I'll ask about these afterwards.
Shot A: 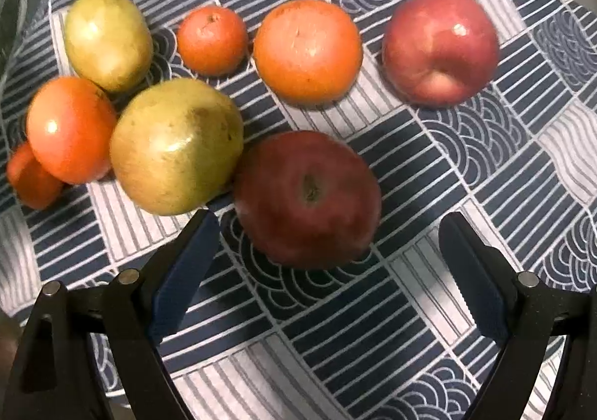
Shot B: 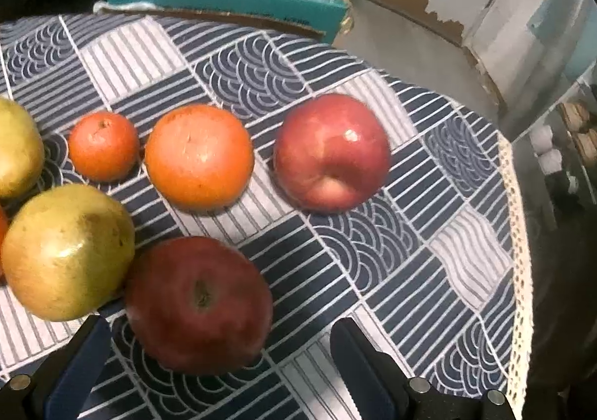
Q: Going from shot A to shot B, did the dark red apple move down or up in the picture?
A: Down
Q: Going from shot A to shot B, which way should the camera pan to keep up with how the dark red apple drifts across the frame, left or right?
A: Left
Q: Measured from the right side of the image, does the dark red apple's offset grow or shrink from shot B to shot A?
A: Shrink
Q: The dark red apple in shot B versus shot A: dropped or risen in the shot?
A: Dropped
